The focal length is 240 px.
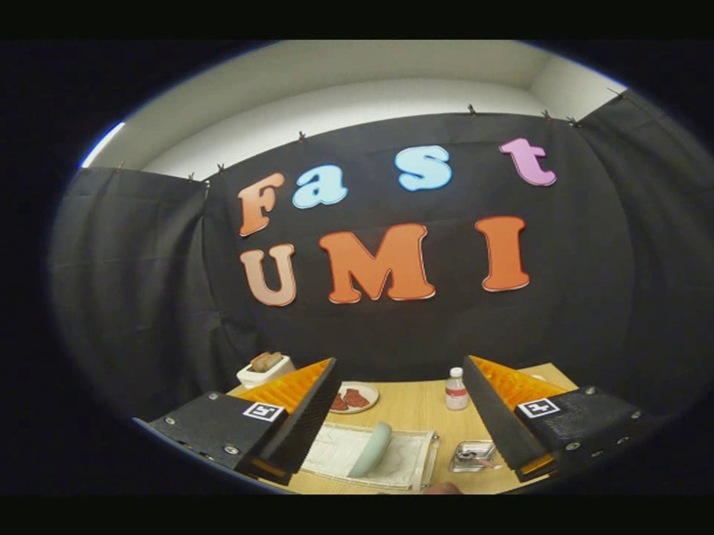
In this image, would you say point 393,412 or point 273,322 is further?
point 273,322

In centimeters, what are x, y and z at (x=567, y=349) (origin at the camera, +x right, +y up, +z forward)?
(73.2, -33.4, 57.4)

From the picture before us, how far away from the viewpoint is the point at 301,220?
33.65 inches

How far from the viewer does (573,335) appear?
1.856 feet

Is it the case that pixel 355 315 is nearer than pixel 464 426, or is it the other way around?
pixel 464 426

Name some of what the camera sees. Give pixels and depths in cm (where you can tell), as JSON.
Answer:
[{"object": "clear basket", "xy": [472, 455]}, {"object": "small clear bottle", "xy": [456, 389]}, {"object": "white toaster", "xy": [265, 369], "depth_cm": 68.8}, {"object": "pale plate", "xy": [371, 449]}, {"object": "white dish rack", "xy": [401, 461]}]

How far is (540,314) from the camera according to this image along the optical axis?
0.611 m

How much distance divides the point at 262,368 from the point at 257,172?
0.883 m

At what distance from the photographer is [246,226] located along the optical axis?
3.117 feet

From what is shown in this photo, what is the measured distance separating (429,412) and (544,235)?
2.365ft

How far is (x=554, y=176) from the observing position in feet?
1.913

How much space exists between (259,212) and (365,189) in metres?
0.453

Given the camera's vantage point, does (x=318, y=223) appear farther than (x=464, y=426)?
Yes

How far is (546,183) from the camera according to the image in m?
0.598

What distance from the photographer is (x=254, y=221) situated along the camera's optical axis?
934mm

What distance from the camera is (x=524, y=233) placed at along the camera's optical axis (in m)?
0.625

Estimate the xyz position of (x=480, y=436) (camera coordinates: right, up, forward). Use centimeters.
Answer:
(27.7, -47.2, 39.1)

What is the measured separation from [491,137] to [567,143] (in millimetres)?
343
